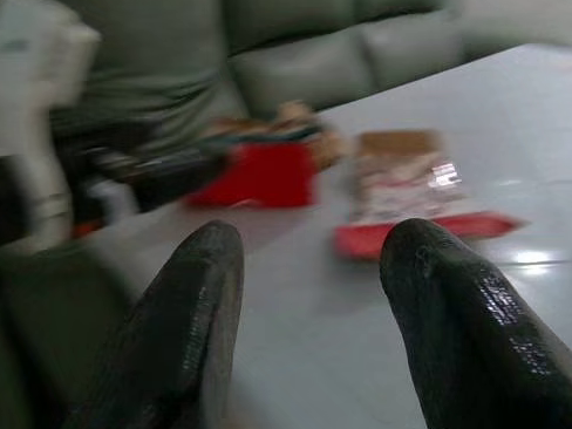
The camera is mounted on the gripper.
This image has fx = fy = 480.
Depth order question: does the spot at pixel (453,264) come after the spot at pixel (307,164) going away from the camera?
nope
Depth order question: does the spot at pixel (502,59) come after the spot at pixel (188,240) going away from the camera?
yep
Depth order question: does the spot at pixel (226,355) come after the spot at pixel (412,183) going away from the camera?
nope
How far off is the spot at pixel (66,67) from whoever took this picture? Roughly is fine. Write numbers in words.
two hundred four millimetres
